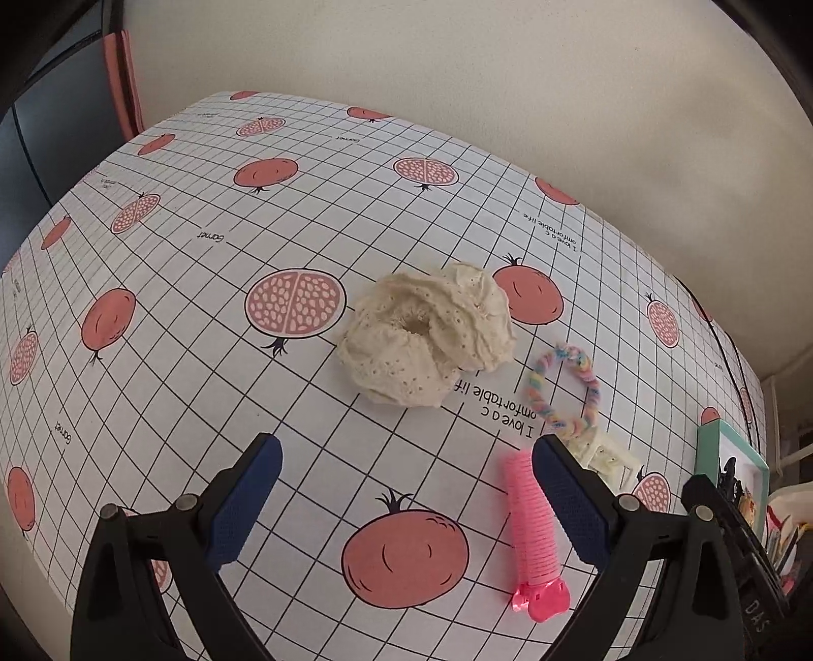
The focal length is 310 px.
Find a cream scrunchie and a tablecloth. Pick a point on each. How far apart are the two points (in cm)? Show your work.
Cream scrunchie: at (427, 336), depth: about 17.4 cm
Tablecloth: at (204, 316), depth: about 19.0 cm
Offset across the image: about 15.8 cm
Depth offset = 19.0 - 17.4 = 1.6 cm
Distance = sqrt(offset across the image^2 + depth offset^2) = sqrt(15.8^2 + 1.6^2) = 15.9 cm
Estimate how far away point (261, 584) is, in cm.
12.4
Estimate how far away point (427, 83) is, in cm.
35.9
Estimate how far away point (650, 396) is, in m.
0.220
